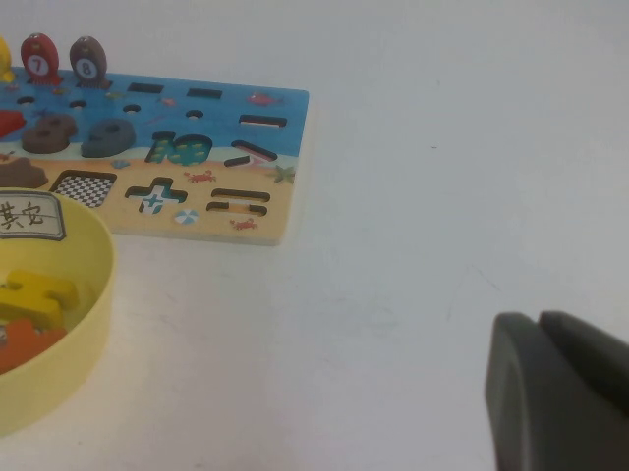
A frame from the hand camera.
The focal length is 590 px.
Let me know the depth of the surface at column 317, row 330.
A. 16.3 inches
B. 11.2 inches
C. 7.7 inches
B.

Where along the depth axis is the surface at column 248, row 245, counting from the camera?
A. 48.3 inches
B. 12.9 inches
C. 25.0 inches
B.

Is the surface at column 175, row 26 more remote from the camera than the surface at column 26, row 277?
A. No
B. Yes
B.

Depth reading at the surface at column 324, row 92?
A. 11.4 inches
B. 29.6 inches
C. 18.4 inches
C.

Compute the depth of the surface at column 505, row 283 in camera coordinates.
A. 8.7 inches
B. 6.1 inches
C. 12.3 inches
C.

7 inches: is the surface at column 439, row 282 farther than that from the camera?
A. Yes
B. No
A.

how far away is the surface at column 324, row 92 from the surface at column 26, row 277
A. 19.5 inches
B. 35.8 inches
C. 10.6 inches
D. 65.7 inches
C.

